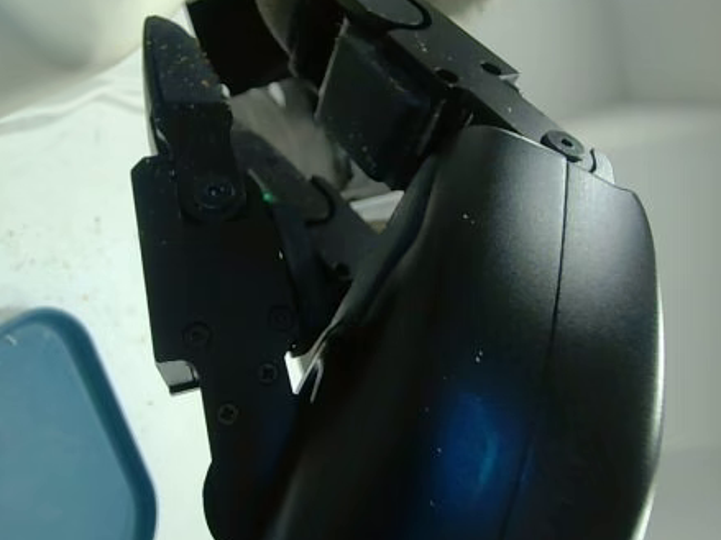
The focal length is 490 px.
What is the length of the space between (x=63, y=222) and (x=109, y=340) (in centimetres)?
8.0

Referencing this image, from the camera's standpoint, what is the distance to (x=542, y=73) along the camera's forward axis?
2.863 metres

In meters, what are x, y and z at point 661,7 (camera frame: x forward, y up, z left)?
(2.694, 1.395, -1.587)

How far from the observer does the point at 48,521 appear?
9.24 inches

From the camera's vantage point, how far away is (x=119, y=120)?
0.338m

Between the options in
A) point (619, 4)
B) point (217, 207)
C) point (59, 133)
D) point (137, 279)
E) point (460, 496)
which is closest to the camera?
point (460, 496)

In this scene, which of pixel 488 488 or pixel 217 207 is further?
pixel 217 207

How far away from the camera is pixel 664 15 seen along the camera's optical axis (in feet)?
8.872

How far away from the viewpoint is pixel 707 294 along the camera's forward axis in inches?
113.66

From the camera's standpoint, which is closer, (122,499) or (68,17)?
(68,17)

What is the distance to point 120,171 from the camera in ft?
1.093

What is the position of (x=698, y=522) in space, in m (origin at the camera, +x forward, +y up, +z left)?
(2.975, -1.383, -1.847)

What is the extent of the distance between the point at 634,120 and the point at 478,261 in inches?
126.98

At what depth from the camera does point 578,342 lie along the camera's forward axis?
6.6 cm

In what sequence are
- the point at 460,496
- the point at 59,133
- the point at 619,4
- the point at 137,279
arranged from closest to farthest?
the point at 460,496
the point at 59,133
the point at 137,279
the point at 619,4

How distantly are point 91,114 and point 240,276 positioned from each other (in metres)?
0.299

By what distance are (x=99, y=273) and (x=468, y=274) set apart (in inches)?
11.63

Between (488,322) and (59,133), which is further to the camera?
(59,133)

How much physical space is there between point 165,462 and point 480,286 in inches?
13.45

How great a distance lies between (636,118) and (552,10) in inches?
29.69

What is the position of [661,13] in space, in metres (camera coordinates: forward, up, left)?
(2.704, 1.363, -1.591)

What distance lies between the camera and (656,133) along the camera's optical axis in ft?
9.178

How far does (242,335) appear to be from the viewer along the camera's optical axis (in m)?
0.076
